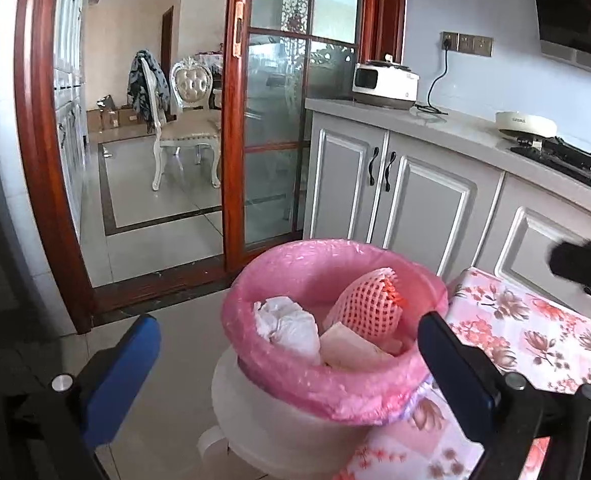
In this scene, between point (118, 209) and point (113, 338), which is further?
point (118, 209)

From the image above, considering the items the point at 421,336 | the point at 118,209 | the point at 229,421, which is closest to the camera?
the point at 421,336

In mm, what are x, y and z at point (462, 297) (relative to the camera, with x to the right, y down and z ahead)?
(270, 96, 453)

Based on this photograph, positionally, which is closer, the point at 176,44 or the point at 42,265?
the point at 42,265

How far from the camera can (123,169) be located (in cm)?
271.2

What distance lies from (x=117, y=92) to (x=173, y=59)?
1.165 m

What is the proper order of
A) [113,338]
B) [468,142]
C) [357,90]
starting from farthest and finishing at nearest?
[357,90], [113,338], [468,142]

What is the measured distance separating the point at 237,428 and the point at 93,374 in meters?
0.398

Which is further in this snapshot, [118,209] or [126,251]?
[118,209]

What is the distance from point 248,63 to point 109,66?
14.607 feet

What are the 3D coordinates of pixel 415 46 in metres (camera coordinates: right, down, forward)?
(0.586, -0.924, 1.217)

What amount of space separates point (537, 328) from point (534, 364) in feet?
0.298

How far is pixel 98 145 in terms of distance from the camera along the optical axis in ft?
11.405

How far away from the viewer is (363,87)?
1.111 m

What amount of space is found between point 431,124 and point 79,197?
2.235 meters

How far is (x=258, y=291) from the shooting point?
38.1 centimetres

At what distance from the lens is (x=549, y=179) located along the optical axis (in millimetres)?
500

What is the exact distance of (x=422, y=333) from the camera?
0.349 feet

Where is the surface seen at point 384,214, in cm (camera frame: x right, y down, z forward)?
(28.9, -8.1, 98.1)

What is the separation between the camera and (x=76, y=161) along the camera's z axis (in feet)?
6.185

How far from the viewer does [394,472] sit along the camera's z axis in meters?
0.223

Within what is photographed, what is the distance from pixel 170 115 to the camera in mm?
2594

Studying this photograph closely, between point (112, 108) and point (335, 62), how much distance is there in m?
4.491
